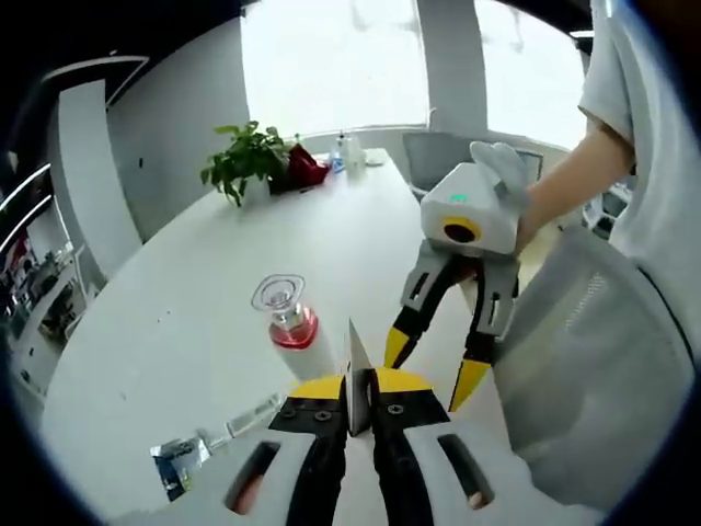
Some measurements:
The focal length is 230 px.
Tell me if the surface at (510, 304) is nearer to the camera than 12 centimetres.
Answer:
no
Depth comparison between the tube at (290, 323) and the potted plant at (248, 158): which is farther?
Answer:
the potted plant
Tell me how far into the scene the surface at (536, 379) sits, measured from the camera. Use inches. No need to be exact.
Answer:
7 inches
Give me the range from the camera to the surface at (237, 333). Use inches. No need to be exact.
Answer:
13 inches
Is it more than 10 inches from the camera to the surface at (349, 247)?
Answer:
yes
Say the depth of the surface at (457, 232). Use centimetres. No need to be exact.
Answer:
15 centimetres
